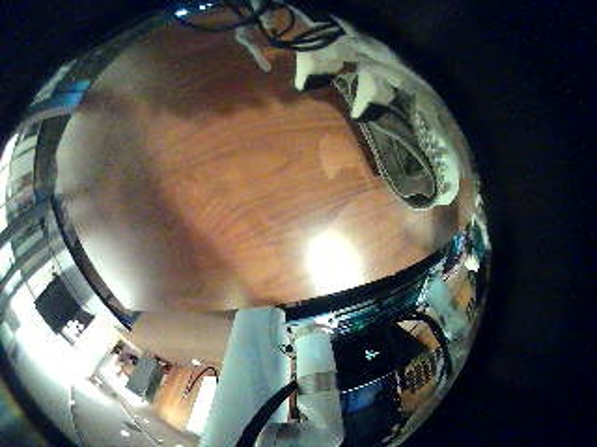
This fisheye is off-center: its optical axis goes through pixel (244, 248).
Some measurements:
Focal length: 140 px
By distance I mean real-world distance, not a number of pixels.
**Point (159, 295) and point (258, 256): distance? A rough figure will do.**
23 centimetres.

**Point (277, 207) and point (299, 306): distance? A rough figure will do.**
29 centimetres.

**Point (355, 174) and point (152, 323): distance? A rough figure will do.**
293 centimetres.

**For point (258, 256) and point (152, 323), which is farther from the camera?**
Point (152, 323).

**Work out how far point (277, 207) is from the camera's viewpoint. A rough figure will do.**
14 centimetres.

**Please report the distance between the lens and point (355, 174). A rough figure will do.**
11 centimetres.

